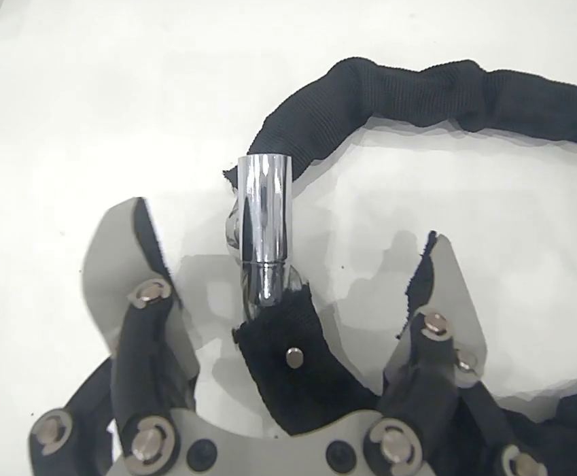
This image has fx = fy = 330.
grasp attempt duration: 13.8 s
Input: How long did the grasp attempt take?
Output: 13.8 s
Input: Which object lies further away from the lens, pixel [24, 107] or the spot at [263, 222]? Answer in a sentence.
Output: Pixel [24, 107] is further.
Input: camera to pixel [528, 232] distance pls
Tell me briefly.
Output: 0.135 m, roughly.
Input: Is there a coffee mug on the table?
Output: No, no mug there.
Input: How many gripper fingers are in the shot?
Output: There are two gripper fingers.
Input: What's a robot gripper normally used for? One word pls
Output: Grasping
